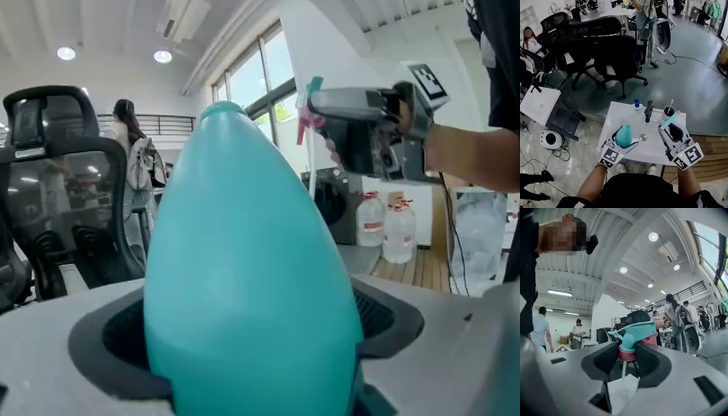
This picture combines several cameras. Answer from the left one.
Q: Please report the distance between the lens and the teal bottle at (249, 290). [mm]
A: 56 millimeters
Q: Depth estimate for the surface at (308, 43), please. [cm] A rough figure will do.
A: 205 centimeters
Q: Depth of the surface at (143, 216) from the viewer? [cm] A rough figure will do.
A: 80 centimeters
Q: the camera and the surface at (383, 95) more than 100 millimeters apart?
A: Yep
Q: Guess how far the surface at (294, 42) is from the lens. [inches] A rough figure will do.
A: 87 inches
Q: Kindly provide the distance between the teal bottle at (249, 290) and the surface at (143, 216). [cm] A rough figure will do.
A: 97 centimeters
